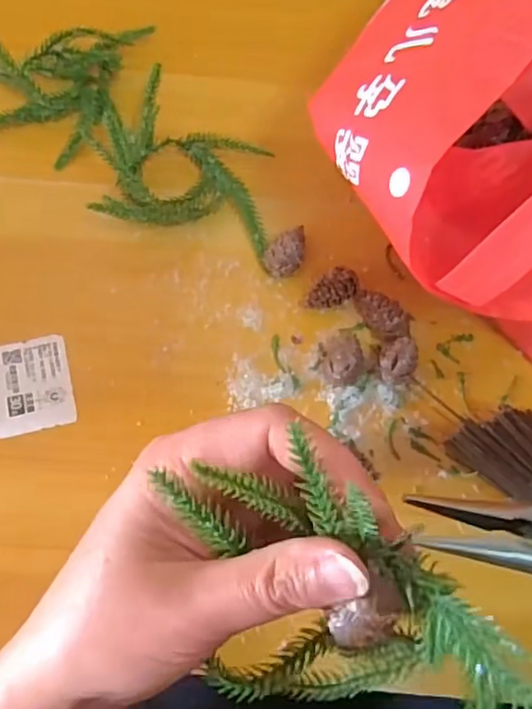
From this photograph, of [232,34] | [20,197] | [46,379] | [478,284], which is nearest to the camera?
[478,284]

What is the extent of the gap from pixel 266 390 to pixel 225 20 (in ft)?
1.080

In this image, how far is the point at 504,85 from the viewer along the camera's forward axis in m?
0.258

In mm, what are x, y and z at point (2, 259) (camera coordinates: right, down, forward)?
(-172, -62, 396)

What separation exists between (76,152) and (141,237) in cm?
8.0

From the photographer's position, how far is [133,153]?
0.404 m

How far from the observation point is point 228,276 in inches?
15.98

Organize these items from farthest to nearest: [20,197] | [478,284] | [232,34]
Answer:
1. [232,34]
2. [20,197]
3. [478,284]

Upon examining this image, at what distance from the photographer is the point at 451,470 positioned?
0.373 meters

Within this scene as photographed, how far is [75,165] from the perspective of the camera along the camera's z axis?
16.72 inches

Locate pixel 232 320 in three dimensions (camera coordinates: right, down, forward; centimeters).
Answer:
(-2.2, -2.1, 39.4)

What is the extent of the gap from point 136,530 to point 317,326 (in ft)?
0.803

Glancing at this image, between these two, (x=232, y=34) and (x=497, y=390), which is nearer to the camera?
(x=497, y=390)

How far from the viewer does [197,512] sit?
0.174m

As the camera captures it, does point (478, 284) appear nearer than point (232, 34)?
Yes

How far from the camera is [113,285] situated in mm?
396

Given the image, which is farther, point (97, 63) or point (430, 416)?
point (97, 63)

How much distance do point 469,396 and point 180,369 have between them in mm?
179

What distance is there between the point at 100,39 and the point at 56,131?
0.230 feet

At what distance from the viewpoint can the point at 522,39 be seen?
26.0cm

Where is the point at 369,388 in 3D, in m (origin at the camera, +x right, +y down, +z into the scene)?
(0.063, 0.021, 0.385)

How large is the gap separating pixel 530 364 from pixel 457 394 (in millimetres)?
51

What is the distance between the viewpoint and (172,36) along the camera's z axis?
0.517 metres
